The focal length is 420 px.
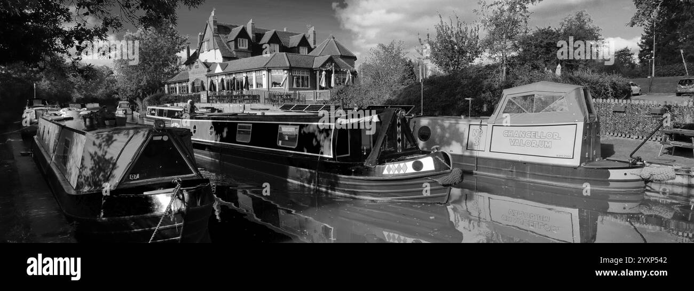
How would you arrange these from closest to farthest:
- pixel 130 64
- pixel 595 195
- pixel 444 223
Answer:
pixel 444 223 < pixel 595 195 < pixel 130 64

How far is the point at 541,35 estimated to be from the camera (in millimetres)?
21719

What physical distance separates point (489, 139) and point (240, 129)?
26.2 ft

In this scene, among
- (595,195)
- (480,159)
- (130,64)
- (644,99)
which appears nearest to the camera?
(595,195)

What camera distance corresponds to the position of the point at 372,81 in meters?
25.2

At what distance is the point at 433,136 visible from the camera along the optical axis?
13531 mm

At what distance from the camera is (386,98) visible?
23406 mm

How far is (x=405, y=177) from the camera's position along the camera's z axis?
9.38 meters

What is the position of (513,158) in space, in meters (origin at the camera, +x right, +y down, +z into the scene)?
(4.55, 0.35, 11.34)

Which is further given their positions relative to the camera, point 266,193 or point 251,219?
point 266,193

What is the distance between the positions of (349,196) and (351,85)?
680 inches

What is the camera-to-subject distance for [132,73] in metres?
52.1

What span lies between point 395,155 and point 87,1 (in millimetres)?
7250

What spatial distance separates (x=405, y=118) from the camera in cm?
1064

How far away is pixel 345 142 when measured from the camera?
10.6m

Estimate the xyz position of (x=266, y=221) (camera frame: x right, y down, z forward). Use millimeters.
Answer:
(-1677, 1583, 8609)

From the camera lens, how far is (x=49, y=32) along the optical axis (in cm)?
951

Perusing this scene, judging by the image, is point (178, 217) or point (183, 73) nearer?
point (178, 217)

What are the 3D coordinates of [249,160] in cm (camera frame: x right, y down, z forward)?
(-317, 48, 1345)

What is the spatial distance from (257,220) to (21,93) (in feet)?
157

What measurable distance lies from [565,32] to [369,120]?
21.3 metres

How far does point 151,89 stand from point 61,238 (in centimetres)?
5285
